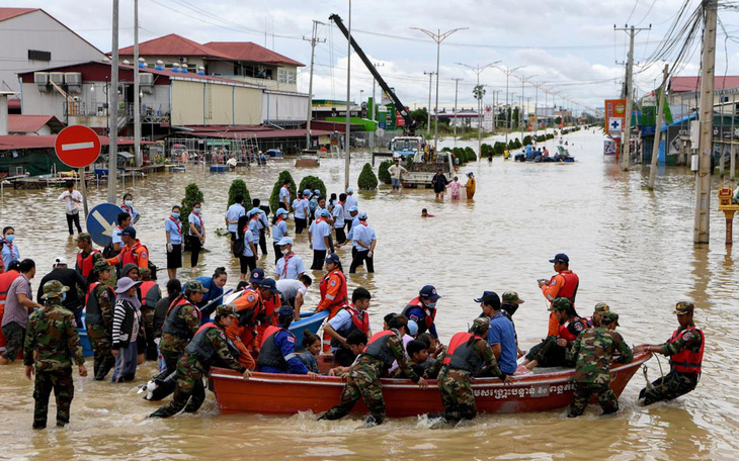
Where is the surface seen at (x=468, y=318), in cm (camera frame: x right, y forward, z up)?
(168, 1395, -150)

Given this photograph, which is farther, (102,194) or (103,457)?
(102,194)

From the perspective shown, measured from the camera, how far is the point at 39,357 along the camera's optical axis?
333 inches

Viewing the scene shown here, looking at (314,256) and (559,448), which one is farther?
(314,256)

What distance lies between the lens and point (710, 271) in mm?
18688

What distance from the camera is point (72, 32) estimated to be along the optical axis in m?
70.8

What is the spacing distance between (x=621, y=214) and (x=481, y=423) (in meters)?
23.6

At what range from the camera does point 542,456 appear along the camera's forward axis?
26.7ft

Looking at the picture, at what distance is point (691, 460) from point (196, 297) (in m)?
5.54

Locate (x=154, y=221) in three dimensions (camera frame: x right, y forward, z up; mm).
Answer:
(-6950, 26531, 278)

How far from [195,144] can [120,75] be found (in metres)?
7.46

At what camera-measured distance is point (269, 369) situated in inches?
351

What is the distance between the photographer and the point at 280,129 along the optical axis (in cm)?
7844

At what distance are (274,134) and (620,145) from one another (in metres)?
32.3

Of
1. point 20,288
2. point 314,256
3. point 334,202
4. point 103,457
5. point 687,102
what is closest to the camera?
point 103,457

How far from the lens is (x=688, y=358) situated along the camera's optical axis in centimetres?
935

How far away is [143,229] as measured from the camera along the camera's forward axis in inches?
972

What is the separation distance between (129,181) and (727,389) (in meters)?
37.5

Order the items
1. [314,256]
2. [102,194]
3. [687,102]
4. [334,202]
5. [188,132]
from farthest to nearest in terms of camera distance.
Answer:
[687,102]
[188,132]
[102,194]
[334,202]
[314,256]

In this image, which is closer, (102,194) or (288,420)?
(288,420)

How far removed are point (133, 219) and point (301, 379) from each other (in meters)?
10.6

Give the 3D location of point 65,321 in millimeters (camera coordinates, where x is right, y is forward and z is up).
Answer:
(-3166, 8547, -953)

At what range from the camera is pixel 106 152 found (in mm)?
47719
